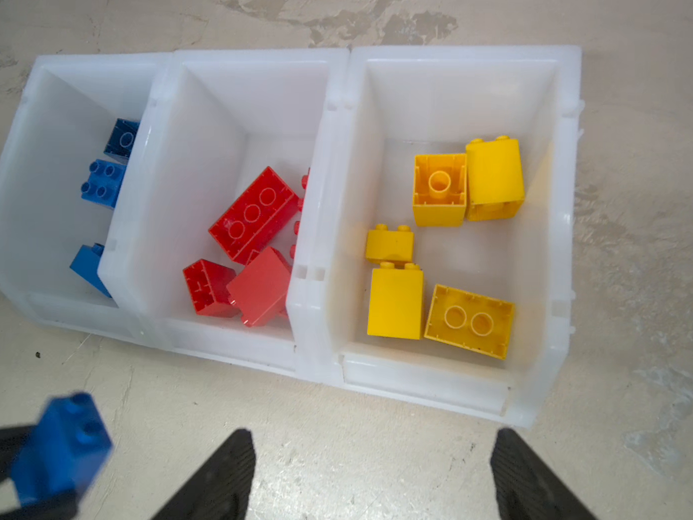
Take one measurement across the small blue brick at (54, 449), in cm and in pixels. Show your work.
Real size ≈ 3.6 cm
Edges: (30, 434), (96, 474)
Size in pixels = sqrt((96 - 30)^2 + (474 - 434)^2) = 77 px
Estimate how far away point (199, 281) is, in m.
0.223
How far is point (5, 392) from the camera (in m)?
0.290
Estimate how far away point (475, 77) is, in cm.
18.6
